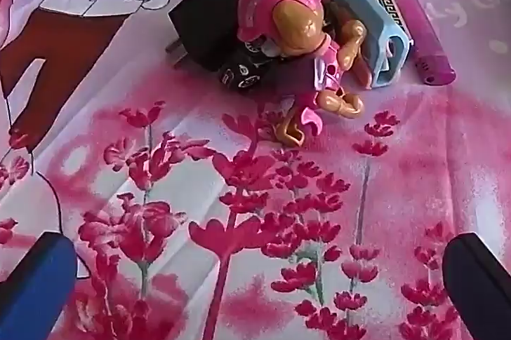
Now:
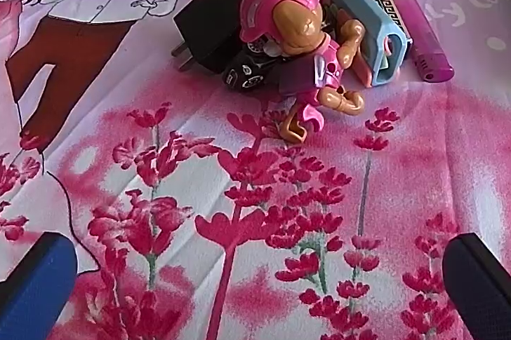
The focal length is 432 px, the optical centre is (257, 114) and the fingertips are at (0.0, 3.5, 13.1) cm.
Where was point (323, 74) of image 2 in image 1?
[323, 77]
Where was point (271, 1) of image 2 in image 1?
out of view
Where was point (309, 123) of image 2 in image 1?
[307, 127]
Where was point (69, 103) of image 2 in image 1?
[60, 100]
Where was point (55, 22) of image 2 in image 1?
[46, 15]
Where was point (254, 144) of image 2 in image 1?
[250, 147]
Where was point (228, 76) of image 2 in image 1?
[224, 75]
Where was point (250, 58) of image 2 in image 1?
[247, 57]
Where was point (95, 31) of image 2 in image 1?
[87, 25]
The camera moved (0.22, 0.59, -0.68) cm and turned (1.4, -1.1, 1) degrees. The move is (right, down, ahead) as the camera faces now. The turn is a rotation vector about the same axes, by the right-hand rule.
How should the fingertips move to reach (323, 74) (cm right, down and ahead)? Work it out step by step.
Same point in image 1: (323, 77)
Lens distortion: small
Without the rotation = (323, 77) rotated by (-1.4, 1.1, -1) degrees = (331, 86)
Parallax in y = 86 - 74 = 12 px
Pixels from centre = 86 - 114 = -28 px
Depth = (focal length · move down - pixels from centre · move ahead) / parallax = (432 · 0.59 - (-28) · (-0.68)) / 12 = (254.88 - 19.04) / 12 = 235.84 / 12 = 19.7 cm
Right of the camera = (x - centre x) · depth / focal length = (323 - 257) · 19.7 / 432 = 3.0 cm
Down from the camera = (y - centre y) · depth / focal length = (74 - 114) · 19.7 / 432 = -1.8 cm
From the fingertips = (right, down, depth) - fingertips = (3.0, -1.8, 19.7) - (0.0, 3.5, 13.1) = (3.0, -5.3, 6.6) cm
Between the fingers? no
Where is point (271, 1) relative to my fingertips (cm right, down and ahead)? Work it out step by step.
Same point in image 1: out of view, so can't triangulate
Depth ≈ 18.6 cm
Right of the camera = (x - centre x) · depth / focal length = (271 - 257) · 18.6 / 432 = 0.6 cm
Down from the camera = (y - centre y) · depth / focal length = (1 - 114) · 18.6 / 432 = -4.9 cm
From the fingertips = (right, down, depth) - fingertips = (0.6, -4.9, 18.6) - (0.0, 3.5, 13.1) = (0.6, -8.4, 5.5) cm
Between the fingers? no
